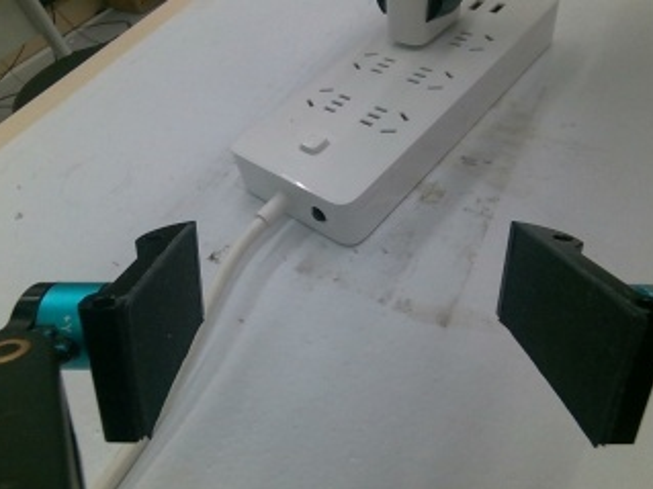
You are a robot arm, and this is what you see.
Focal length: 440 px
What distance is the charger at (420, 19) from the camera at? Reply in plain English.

The camera is 25.4 cm from the charger at (420, 19).

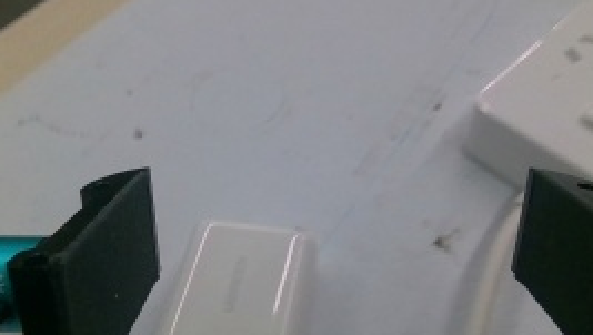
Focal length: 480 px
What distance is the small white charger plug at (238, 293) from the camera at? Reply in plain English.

The camera is 16.0 cm from the small white charger plug at (238, 293).

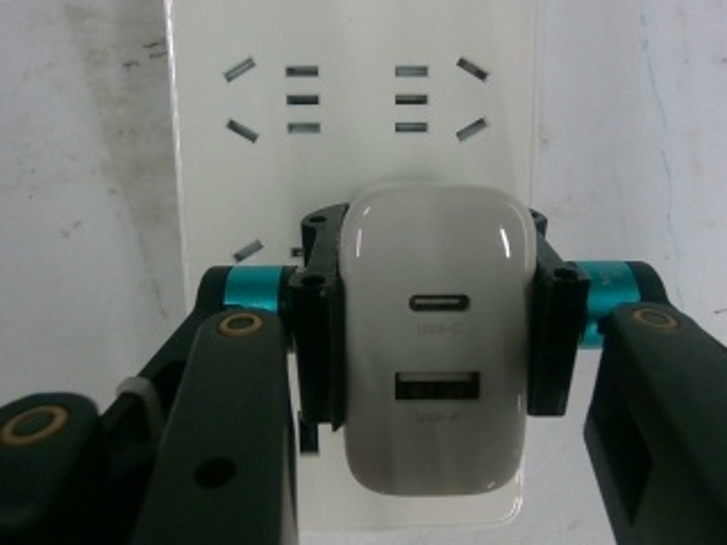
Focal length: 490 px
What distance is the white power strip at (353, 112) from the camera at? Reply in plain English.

The camera is 11.1 cm from the white power strip at (353, 112).

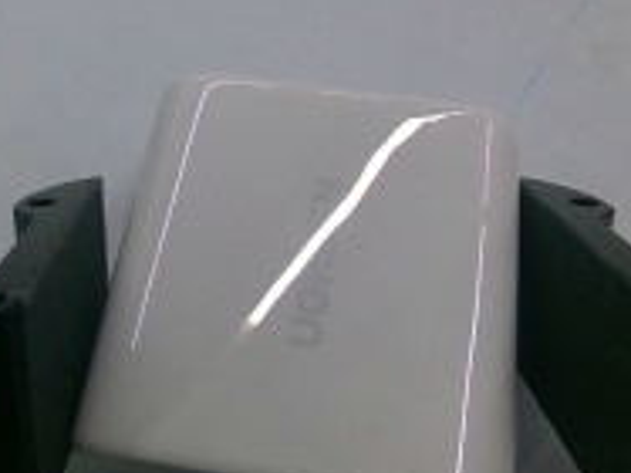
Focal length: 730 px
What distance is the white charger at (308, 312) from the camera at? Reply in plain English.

The camera is 7.7 cm from the white charger at (308, 312).

